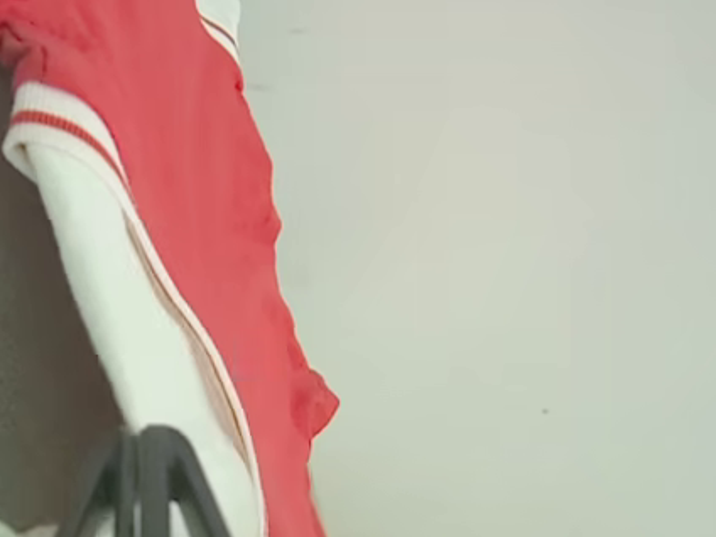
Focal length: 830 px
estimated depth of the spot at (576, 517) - 35.5 in
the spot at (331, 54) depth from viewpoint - 25.4 in
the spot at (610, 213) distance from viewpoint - 28.8 in
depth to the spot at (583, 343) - 31.3 in
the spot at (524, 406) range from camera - 33.0 in
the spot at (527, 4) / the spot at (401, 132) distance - 4.6 in
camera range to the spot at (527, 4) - 25.1 in
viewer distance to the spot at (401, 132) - 26.9 in
